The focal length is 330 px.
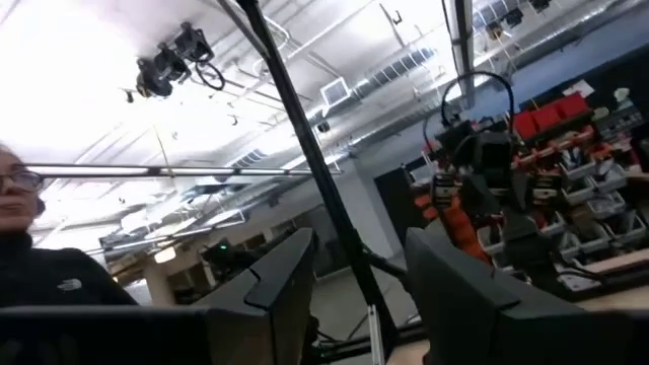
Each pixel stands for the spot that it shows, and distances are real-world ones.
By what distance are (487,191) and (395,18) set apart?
3294mm

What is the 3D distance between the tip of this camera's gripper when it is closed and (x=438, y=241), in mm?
27

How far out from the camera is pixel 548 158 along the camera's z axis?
200.0 centimetres

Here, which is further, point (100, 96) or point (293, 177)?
point (293, 177)

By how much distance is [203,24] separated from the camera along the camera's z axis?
2.402m

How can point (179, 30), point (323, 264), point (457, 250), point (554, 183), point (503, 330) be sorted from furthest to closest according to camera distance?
point (323, 264), point (179, 30), point (554, 183), point (457, 250), point (503, 330)

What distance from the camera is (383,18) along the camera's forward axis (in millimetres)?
3213

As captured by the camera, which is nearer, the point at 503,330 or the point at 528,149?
the point at 503,330

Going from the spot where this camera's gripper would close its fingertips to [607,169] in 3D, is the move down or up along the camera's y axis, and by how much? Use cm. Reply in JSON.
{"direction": "up", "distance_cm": 10.1}

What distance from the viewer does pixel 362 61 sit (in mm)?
3750

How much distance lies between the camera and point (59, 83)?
232.3 cm

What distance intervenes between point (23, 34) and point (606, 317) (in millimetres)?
2775

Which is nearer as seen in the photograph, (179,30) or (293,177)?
(179,30)

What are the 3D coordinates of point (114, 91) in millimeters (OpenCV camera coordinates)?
(-1675, -732, 2588)

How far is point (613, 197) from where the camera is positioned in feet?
6.091

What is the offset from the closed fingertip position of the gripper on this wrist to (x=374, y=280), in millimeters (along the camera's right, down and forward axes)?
(108, 214, 689)

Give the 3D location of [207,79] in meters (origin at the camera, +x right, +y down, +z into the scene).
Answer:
(-1.033, -0.913, 2.868)

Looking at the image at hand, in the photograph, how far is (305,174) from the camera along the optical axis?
5.060 m

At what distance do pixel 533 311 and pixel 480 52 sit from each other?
15.531 ft

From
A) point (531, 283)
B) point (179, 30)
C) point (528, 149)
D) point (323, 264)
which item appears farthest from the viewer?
point (323, 264)

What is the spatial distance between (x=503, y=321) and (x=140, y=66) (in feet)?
9.676

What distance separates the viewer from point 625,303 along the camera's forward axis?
0.556 metres

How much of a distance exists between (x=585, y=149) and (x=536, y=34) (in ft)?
8.430

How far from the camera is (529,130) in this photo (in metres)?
2.028

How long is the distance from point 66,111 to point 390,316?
295.2 centimetres

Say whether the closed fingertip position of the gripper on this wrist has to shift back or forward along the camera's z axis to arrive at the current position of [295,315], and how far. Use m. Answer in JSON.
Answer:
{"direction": "back", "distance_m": 0.031}

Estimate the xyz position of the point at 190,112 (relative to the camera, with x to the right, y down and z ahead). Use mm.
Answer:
(-1303, -694, 3160)
